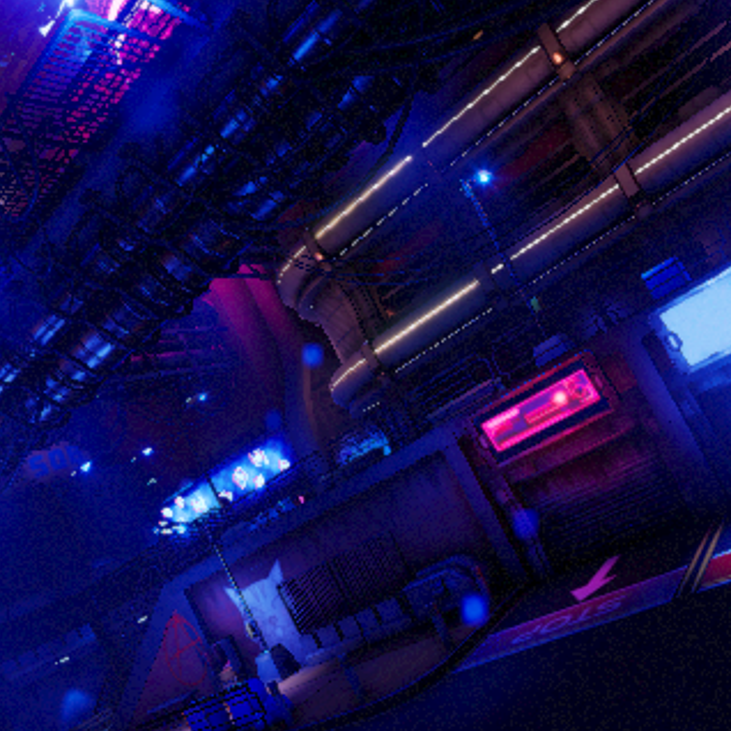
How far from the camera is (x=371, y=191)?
85.6 feet

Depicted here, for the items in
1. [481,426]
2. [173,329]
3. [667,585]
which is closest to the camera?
[667,585]

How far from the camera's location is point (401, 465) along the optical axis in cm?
2037

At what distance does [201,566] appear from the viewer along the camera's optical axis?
25006 millimetres

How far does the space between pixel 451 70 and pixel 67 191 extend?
46.8ft

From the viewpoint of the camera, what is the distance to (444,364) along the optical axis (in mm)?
26417

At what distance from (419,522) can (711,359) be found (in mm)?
8844

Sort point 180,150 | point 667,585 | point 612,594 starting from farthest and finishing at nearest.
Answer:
point 180,150 → point 612,594 → point 667,585

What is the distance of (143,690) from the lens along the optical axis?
90.3ft

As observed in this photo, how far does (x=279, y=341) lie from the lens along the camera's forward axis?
4132 cm

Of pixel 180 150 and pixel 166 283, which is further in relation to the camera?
pixel 166 283

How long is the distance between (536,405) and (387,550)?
6.25 m

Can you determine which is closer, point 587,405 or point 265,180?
point 265,180

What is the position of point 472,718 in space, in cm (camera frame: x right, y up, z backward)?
(169, -557, -1090)

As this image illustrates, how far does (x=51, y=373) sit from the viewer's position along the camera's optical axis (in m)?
20.7

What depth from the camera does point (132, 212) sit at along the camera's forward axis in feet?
55.4

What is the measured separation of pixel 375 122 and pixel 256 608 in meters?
16.2

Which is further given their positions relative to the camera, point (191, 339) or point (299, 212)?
point (191, 339)

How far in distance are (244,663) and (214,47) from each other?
19.1 metres

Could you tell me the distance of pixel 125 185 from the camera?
16745 mm

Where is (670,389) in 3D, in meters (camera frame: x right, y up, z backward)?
(6.96, -0.63, -16.68)

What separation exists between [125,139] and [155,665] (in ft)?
65.6

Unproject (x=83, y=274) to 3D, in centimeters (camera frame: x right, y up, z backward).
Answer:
(-651, 198, -1766)
